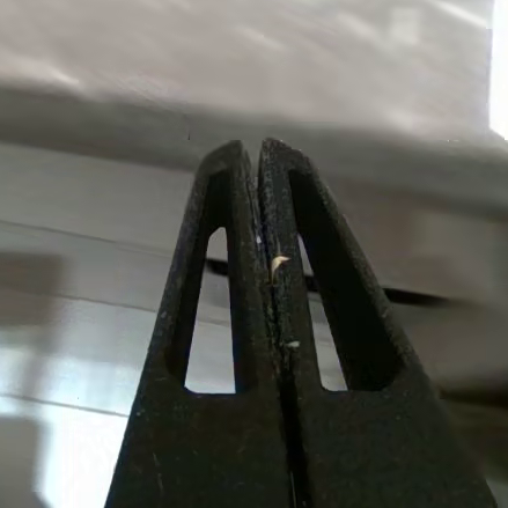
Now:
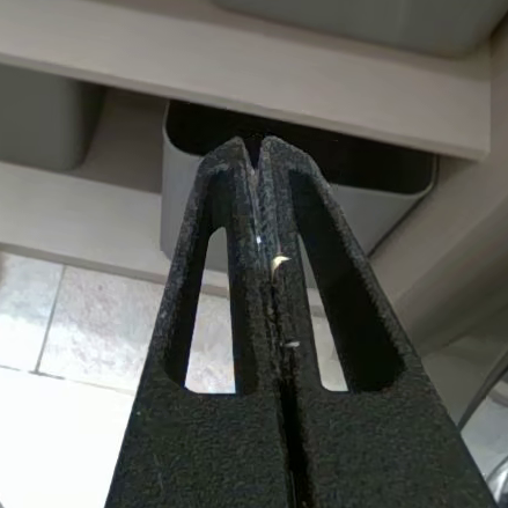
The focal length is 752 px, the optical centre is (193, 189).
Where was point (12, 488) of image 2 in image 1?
out of view
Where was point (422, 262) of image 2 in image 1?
[438, 360]
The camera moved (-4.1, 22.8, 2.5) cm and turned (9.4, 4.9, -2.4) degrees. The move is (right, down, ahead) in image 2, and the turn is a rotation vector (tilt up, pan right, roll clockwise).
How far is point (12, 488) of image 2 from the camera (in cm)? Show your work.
Match in image 1: out of view, so can't triangulate
Depth by eye ~ 85.9 cm
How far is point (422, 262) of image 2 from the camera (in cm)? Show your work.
Match in image 1: (438, 360)
Lens distortion: small
Without the rotation = (438, 360) rotated by (-9.4, -4.9, 2.4) degrees = (369, 499)
Disparity in y = 499 - 262 = 237 px
Pixels from centre = 499 - 189 = 310 px
Depth = (focal length * move down - pixels from centre * move ahead) / disparity = (752 * 22.8 - 310 * 2.5) / 237 = (17145.6 - 775) / 237 = 16370.6 / 237 = 69.1 cm
